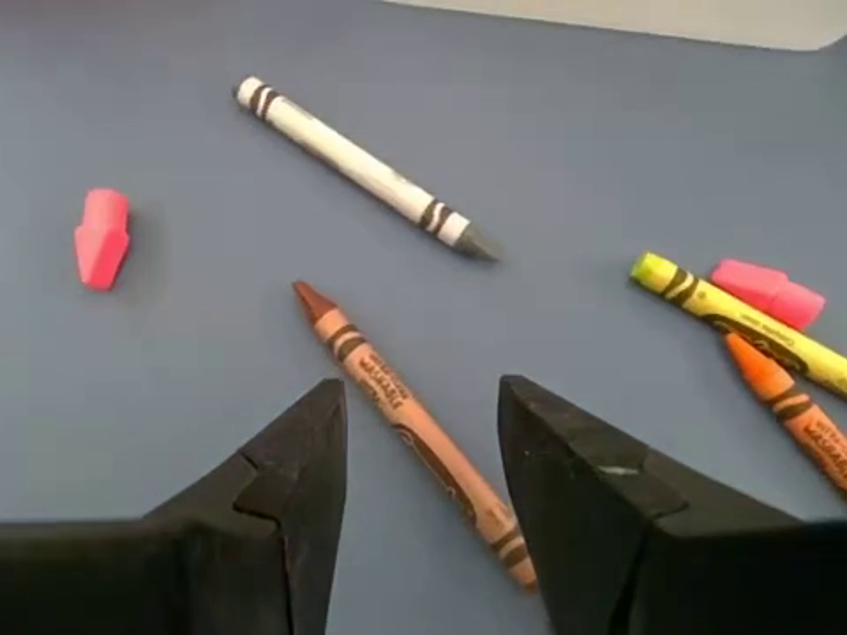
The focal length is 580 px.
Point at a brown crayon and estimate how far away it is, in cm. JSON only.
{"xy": [403, 410], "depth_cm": 13.6}
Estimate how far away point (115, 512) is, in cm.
13.2
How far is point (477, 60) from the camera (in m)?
0.180
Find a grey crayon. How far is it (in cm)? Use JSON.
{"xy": [359, 168], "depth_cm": 15.8}
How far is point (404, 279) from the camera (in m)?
0.154
